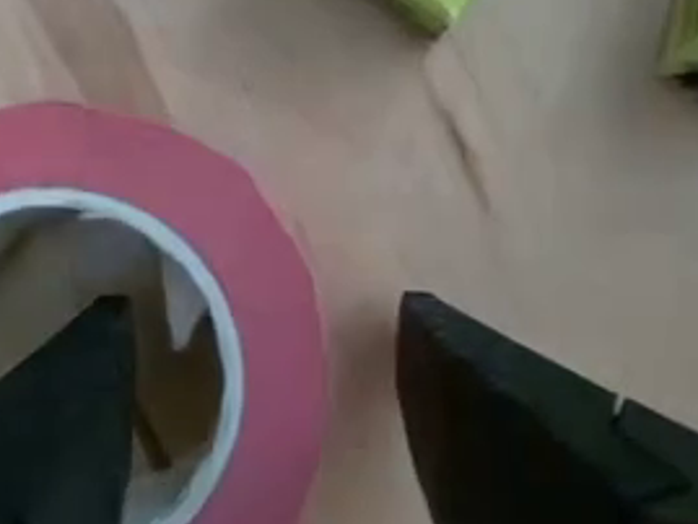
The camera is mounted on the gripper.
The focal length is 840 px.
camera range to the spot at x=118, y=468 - 9.2 cm
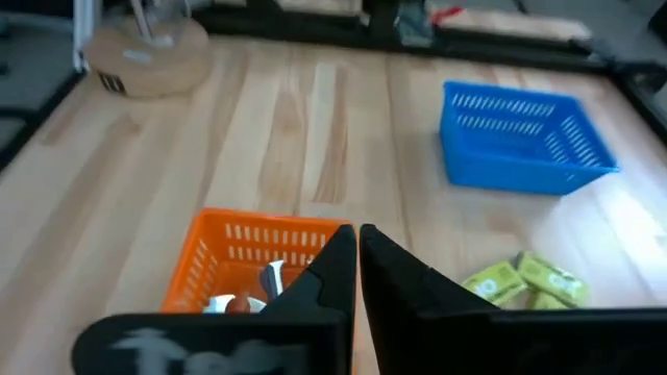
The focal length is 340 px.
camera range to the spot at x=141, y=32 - 39.6 cm
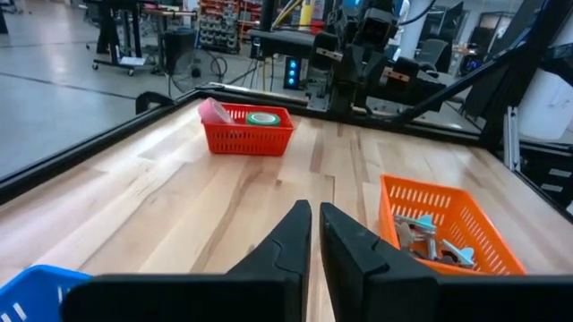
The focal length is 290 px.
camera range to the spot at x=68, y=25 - 372.7 cm
